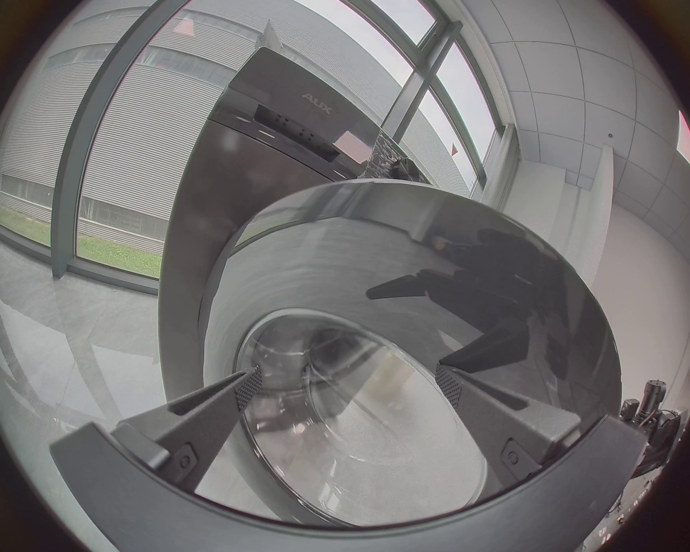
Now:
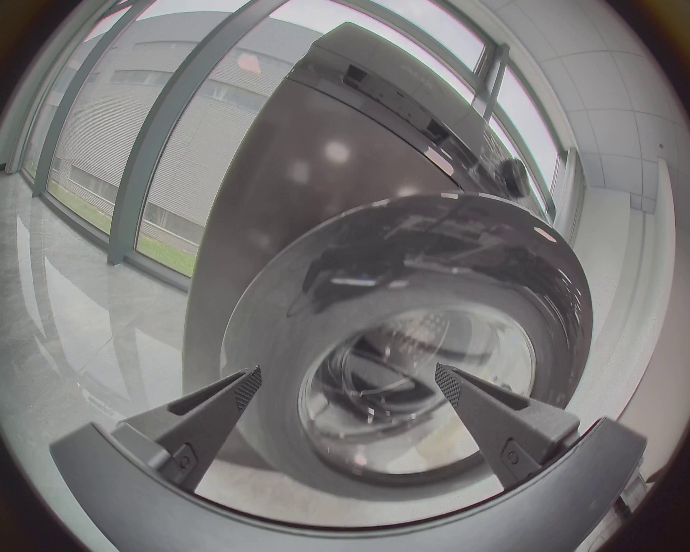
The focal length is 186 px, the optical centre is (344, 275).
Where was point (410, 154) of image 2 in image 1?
[308, 172]
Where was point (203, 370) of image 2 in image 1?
[177, 350]
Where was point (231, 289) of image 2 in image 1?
[189, 285]
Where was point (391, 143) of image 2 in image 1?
[291, 166]
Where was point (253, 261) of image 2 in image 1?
[202, 263]
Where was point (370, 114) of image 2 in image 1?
[274, 145]
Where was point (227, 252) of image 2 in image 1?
[182, 260]
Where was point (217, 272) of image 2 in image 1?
[177, 275]
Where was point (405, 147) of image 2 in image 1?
[303, 168]
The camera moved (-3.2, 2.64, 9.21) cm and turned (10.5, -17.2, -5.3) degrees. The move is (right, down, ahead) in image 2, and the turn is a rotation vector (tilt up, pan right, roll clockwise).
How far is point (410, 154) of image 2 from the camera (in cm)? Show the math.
Same point in image 1: (308, 172)
Lens distortion: too large to triangulate
Depth ~ 15.7 cm
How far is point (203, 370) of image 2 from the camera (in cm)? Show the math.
Same point in image 1: (177, 350)
Lens distortion: too large to triangulate
Depth ~ 19.0 cm
